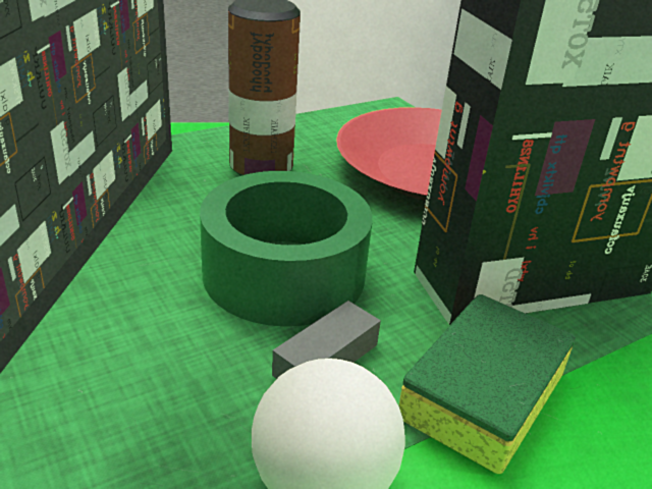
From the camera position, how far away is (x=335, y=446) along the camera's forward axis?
267mm

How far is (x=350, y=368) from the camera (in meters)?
0.292

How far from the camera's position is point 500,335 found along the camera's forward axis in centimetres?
37.0

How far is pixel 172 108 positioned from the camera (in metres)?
2.290

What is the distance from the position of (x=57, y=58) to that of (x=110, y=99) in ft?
0.149

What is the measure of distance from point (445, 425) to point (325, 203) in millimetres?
178

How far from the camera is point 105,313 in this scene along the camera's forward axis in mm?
408

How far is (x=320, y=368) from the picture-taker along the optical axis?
0.289m

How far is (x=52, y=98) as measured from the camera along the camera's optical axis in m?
0.226

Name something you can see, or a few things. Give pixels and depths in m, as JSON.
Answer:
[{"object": "sponge", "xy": [485, 381], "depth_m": 0.340}, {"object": "can", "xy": [262, 85], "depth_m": 0.507}, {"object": "ball", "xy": [328, 429], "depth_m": 0.268}]

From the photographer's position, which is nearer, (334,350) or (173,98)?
(334,350)

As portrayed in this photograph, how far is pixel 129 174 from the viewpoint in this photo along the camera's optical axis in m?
0.302

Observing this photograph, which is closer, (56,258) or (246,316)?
(56,258)

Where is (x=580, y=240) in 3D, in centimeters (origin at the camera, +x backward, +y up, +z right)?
(-41.3, 0.2, 15.3)

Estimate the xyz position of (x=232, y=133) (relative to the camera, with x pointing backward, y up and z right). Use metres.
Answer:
(-0.542, 0.087, -0.074)

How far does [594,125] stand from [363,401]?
20.2 cm

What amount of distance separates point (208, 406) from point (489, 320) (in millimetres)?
159

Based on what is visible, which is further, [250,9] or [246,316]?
[250,9]
